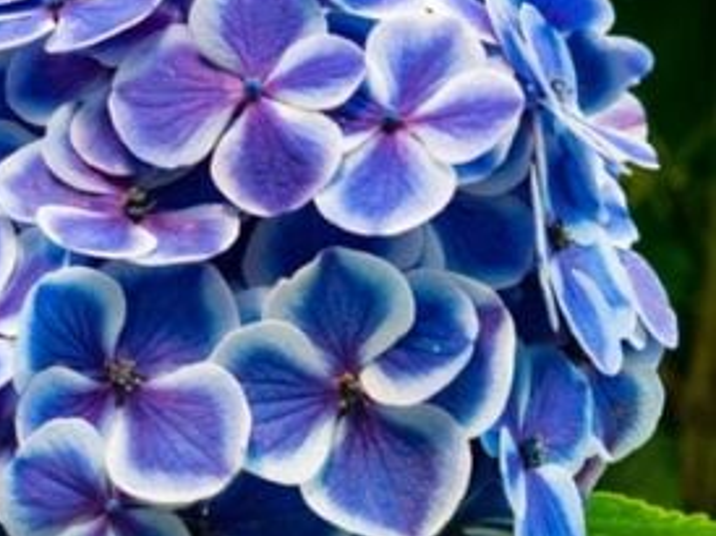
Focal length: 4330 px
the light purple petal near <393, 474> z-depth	68.5 centimetres.
